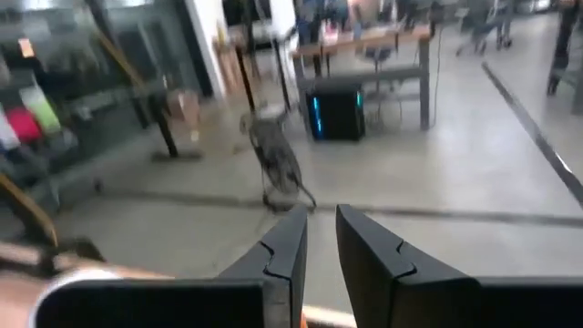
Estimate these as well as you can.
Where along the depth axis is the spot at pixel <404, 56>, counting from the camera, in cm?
311.7 cm.

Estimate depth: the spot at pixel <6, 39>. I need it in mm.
2695 mm.

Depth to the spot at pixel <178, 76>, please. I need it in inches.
171.5 in.

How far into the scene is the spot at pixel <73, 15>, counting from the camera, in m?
3.118 m.

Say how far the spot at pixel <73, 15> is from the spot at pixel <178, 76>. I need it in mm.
1423 mm.

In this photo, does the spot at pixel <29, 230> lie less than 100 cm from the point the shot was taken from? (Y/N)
N.

